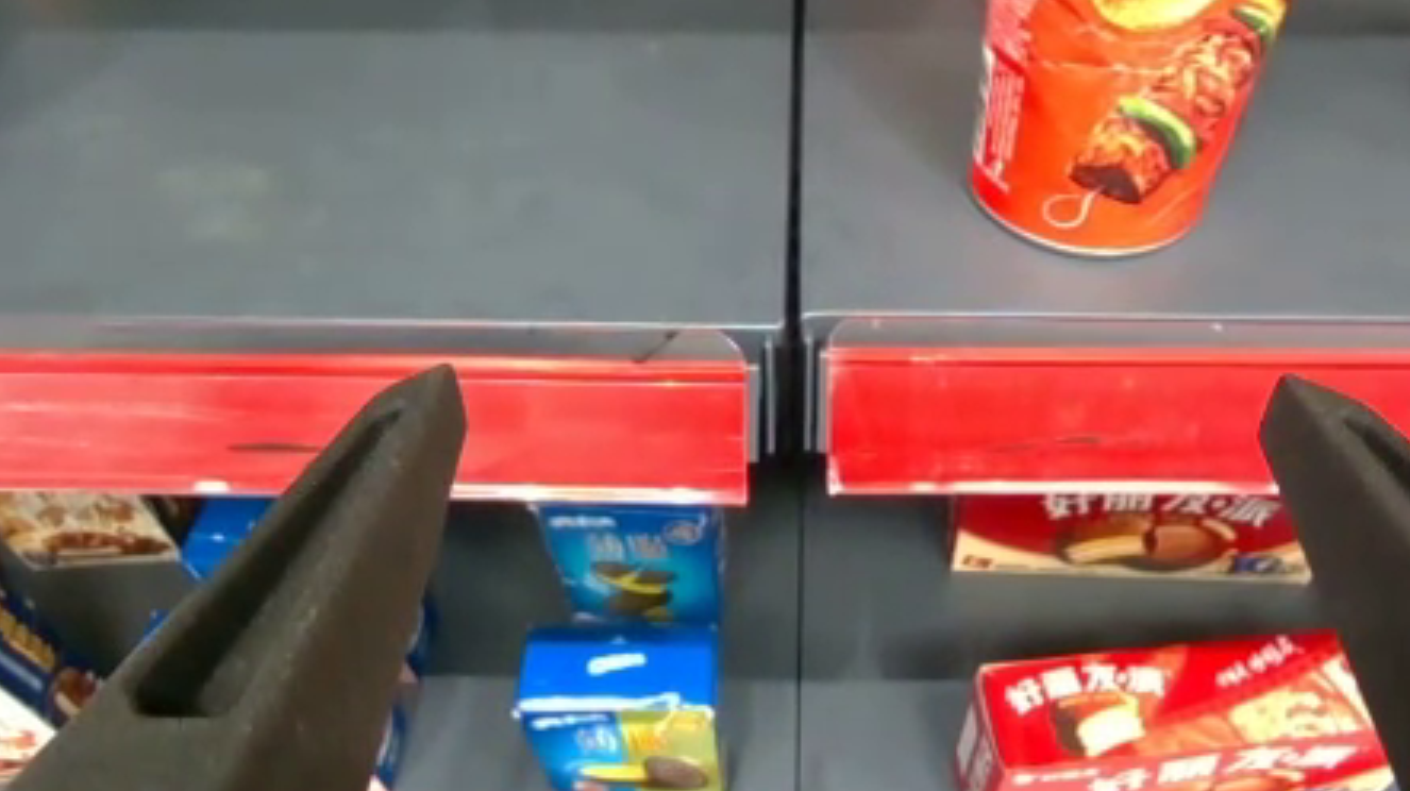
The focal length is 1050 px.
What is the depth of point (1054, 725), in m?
0.507
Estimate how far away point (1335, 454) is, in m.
0.112
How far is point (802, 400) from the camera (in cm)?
27.5
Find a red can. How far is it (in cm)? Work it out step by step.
Location: (1137, 39)
Opposite edges: (982, 39), (1262, 63)
Apparent size = √((1262 − 982)² + (63 − 39)²) = 281 px
Physical size ≈ 6.5 cm
Depth = focal length × physical size / apparent size = 1050 × 6.5 / 281 = 24.3 cm
